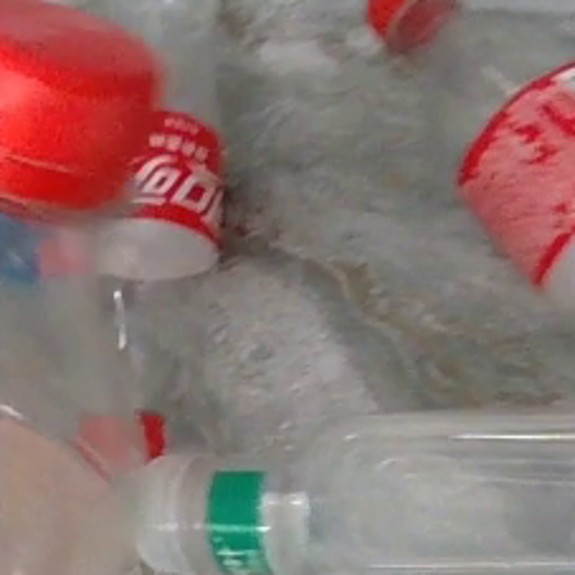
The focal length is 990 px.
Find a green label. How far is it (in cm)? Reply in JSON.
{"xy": [234, 528], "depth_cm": 30.5}
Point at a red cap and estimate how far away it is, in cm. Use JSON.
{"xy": [414, 1], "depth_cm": 34.0}
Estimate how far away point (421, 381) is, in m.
0.341
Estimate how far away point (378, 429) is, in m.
0.343
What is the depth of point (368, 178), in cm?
37.6
